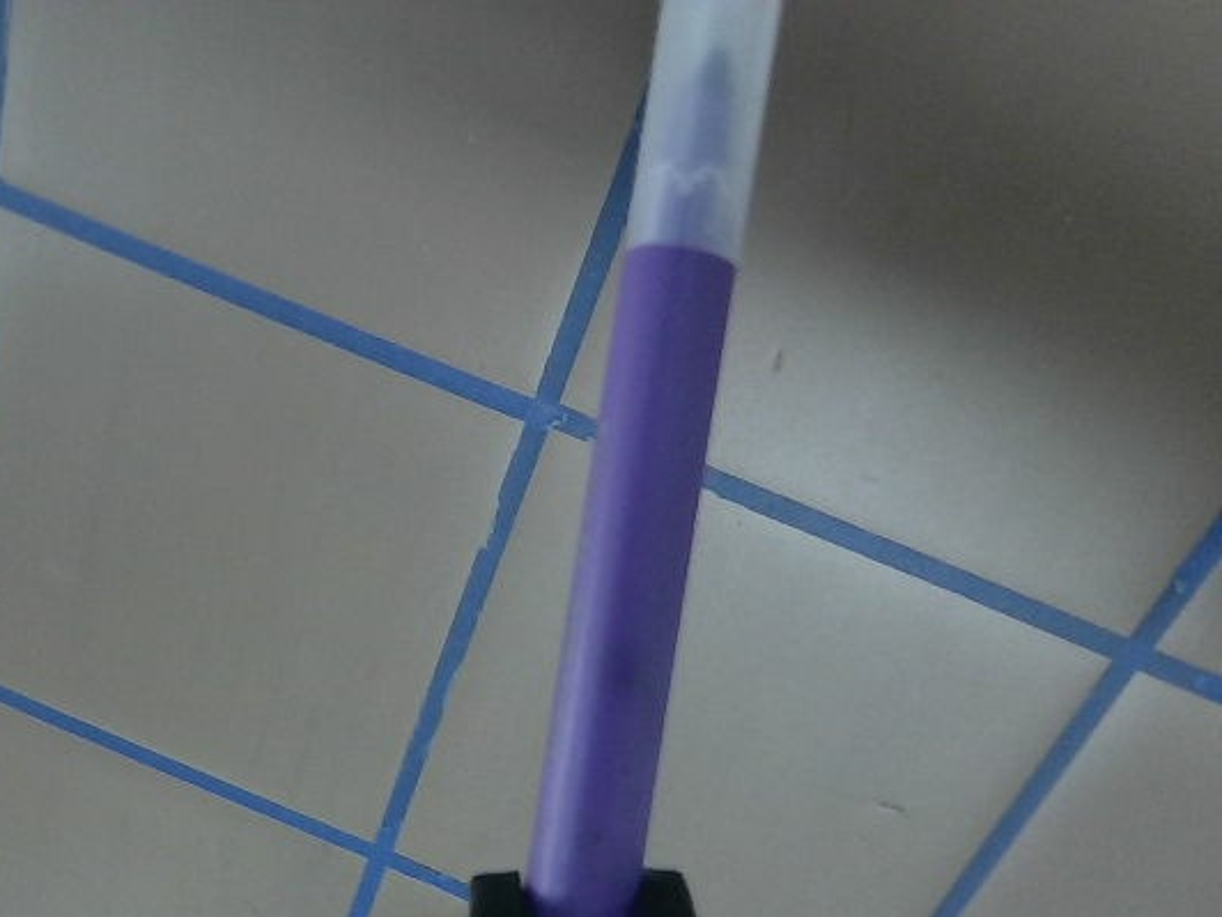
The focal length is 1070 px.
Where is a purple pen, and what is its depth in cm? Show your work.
Location: (713, 44)
Opposite edges: (591, 477), (697, 494)
Span in the image = sqrt((697 - 591)**2 + (494 - 477)**2) = 107 px
Real span ~ 1.5 cm
Depth = focal length * real span / span in the image = 1070 * 1.5 / 107 = 15.0 cm
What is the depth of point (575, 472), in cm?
41.7
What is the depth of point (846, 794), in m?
0.448
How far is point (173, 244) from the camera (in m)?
0.415
